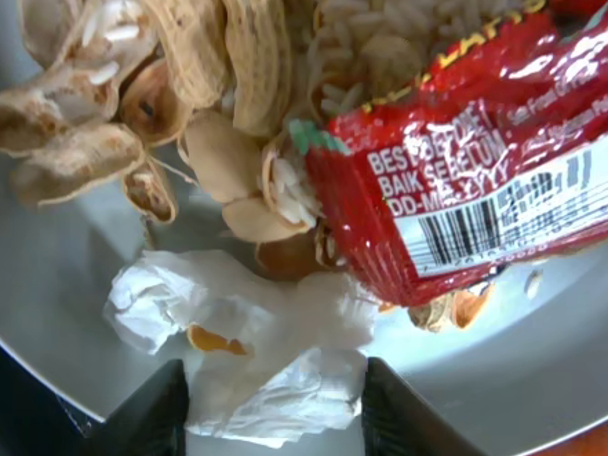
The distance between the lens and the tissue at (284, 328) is 8.9 cm.
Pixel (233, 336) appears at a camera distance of 9.2 cm.
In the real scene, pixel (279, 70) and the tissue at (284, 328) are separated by 4.9 cm, point to point.
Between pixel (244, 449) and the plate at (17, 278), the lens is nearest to the plate at (17, 278).
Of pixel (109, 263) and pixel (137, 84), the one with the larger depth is pixel (109, 263).
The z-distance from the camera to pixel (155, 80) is 7.8 cm.
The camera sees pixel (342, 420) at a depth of 9.3 cm.
